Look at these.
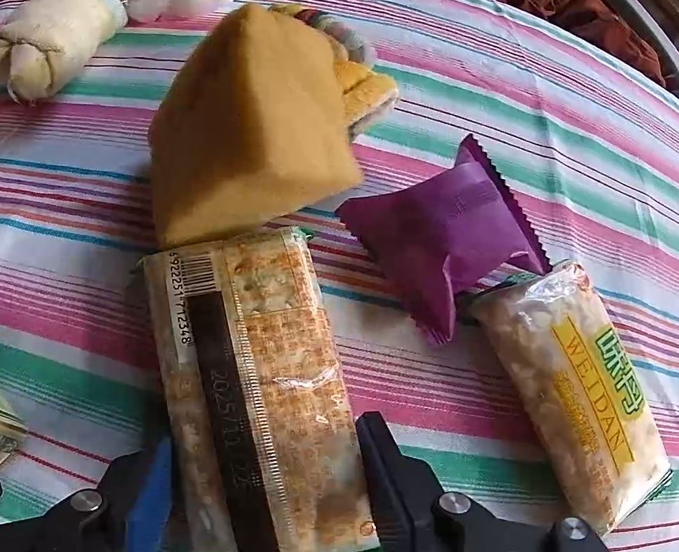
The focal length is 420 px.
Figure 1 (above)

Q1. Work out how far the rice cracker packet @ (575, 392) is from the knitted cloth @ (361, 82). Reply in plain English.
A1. ~12.8 centimetres

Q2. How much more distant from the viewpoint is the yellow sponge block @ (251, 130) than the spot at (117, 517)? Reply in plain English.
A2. About 3.1 centimetres.

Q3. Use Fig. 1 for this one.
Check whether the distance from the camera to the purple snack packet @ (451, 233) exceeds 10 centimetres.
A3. Yes.

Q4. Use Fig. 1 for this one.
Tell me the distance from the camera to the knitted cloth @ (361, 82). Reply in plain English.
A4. Approximately 14.2 centimetres.

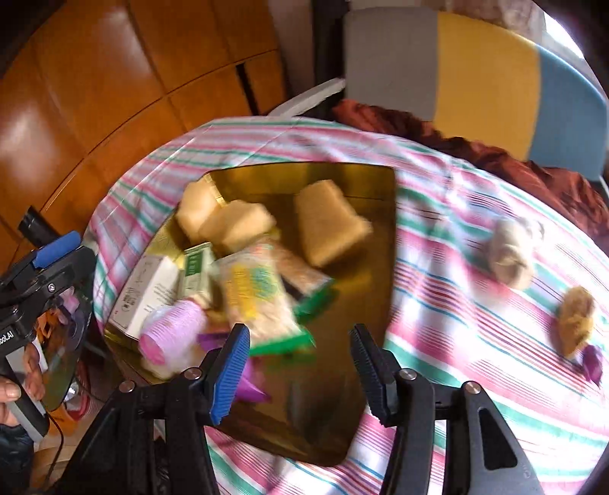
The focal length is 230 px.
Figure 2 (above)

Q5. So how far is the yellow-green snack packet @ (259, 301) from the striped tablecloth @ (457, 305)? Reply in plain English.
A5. The distance is about 17.5 centimetres.

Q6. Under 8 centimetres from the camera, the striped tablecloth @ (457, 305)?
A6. No.

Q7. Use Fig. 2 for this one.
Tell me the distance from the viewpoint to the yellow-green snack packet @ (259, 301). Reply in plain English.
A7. 18.8 centimetres from the camera.

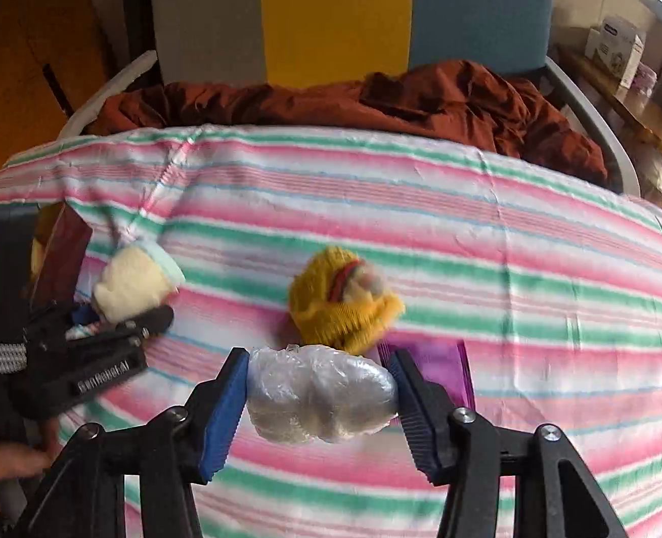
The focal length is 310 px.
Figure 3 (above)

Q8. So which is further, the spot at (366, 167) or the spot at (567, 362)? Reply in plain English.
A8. It's the spot at (366, 167).

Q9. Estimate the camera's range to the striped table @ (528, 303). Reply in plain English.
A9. Somewhere near 21.9 centimetres.

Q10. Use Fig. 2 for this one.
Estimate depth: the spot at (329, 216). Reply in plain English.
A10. Its depth is about 20.7 centimetres.

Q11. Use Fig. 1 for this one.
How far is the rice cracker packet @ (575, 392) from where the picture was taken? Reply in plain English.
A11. About 12.1 centimetres from the camera.

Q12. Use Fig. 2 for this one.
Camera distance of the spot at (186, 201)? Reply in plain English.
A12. 27.0 centimetres or so.

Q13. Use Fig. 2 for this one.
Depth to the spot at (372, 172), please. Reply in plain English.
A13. It's 23.9 centimetres away.

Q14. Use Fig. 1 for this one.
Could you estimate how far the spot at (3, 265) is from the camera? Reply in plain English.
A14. The camera is 12.2 centimetres from the spot at (3, 265).

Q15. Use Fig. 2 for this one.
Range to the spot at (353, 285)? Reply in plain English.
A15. Somewhere near 21.9 centimetres.

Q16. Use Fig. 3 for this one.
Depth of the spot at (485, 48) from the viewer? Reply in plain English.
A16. Approximately 55.5 centimetres.

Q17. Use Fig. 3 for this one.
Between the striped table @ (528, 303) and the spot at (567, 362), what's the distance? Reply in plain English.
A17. Roughly 6.3 centimetres.

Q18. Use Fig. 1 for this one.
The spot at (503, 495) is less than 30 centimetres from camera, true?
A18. Yes.

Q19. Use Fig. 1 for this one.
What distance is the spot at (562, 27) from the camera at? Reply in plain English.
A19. Depth: 41.5 centimetres.

